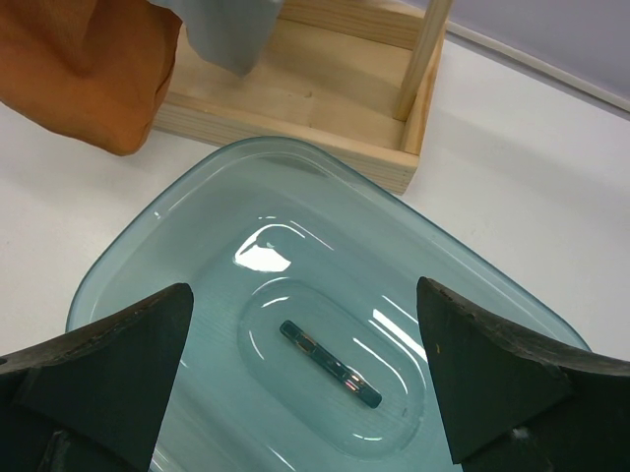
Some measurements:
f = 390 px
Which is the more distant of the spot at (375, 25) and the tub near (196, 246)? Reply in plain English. Farther: the spot at (375, 25)
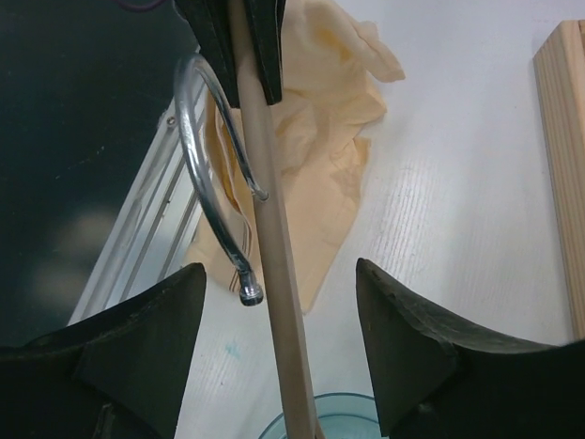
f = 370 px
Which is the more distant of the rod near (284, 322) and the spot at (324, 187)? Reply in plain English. Farther: the spot at (324, 187)
